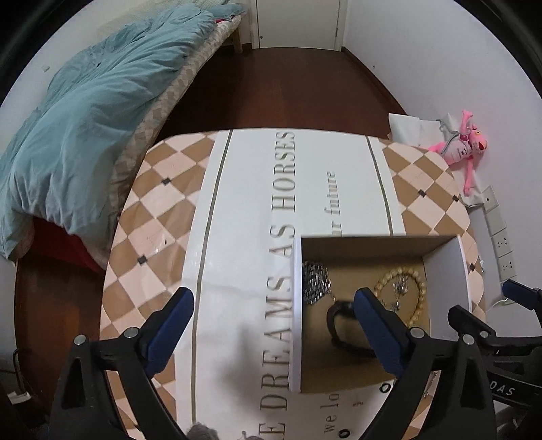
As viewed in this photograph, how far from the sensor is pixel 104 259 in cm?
30.2

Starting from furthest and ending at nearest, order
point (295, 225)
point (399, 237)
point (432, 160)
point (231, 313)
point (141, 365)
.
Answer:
point (432, 160), point (295, 225), point (231, 313), point (399, 237), point (141, 365)

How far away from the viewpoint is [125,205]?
25.8 centimetres

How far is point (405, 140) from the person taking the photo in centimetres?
64.4

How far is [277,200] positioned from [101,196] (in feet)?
0.912

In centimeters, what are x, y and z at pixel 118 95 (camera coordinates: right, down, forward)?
(-29.2, -25.4, 24.7)

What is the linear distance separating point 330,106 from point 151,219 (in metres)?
1.159

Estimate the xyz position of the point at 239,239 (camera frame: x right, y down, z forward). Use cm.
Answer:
(-3.8, 1.0, 23.4)

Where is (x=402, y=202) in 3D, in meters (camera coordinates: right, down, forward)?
(0.183, -0.038, 0.249)

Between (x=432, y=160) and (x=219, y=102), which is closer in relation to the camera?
(x=432, y=160)

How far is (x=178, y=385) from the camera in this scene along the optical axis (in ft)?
0.540

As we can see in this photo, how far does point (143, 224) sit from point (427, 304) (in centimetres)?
38.3

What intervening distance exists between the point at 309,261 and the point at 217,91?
1.377 metres

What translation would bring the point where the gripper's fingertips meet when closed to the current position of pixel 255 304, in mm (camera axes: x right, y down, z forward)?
(-17, 43, 74)

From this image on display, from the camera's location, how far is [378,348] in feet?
0.240

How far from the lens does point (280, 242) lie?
231 mm

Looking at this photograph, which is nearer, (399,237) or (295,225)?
(399,237)

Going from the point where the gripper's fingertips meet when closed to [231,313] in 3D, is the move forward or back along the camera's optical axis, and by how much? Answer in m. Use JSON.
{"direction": "forward", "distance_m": 0.070}

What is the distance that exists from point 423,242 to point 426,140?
2.647ft

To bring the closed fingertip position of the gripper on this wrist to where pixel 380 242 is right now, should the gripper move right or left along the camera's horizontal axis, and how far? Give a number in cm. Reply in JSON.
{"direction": "right", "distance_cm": 9.7}

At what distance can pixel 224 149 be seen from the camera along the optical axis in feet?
0.957

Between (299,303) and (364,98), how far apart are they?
145.5 centimetres

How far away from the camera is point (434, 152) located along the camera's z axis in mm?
295

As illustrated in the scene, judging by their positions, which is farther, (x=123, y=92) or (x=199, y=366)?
(x=123, y=92)

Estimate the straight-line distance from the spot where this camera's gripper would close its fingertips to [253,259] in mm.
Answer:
96

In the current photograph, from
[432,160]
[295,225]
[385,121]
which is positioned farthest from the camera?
[385,121]

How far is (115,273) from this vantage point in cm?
21.6
